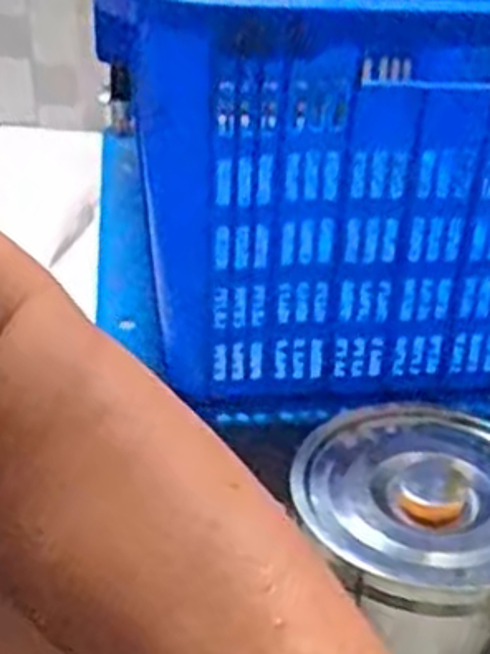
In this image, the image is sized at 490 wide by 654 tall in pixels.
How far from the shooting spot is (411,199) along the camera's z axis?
2.636 ft

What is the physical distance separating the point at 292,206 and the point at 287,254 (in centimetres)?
4.3

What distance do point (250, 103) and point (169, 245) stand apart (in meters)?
0.185

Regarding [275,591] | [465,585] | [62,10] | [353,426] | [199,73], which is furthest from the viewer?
[62,10]

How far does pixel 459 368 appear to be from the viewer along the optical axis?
91.2 centimetres

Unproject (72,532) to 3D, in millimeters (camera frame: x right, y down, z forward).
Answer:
(-54, 64, 320)

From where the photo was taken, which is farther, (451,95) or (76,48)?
(76,48)

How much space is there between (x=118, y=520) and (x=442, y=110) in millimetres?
515

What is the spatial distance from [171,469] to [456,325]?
23.47 inches

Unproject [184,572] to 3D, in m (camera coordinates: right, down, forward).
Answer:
(-0.019, 0.076, 0.314)

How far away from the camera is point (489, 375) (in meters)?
0.917

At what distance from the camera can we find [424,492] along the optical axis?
736mm

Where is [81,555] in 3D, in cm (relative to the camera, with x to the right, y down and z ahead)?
(-5.1, 7.1, 31.8)

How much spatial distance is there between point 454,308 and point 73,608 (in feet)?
2.012

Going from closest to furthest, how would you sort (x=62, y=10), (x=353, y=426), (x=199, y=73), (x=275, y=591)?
(x=275, y=591)
(x=199, y=73)
(x=353, y=426)
(x=62, y=10)

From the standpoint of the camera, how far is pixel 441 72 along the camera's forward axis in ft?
2.388

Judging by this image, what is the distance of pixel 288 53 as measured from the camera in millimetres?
702

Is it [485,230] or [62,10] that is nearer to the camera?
[485,230]

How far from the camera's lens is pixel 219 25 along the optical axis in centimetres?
70.9

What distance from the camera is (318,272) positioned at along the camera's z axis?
82.9cm

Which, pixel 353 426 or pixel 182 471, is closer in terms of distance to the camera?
pixel 182 471

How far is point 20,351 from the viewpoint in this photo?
1.087ft
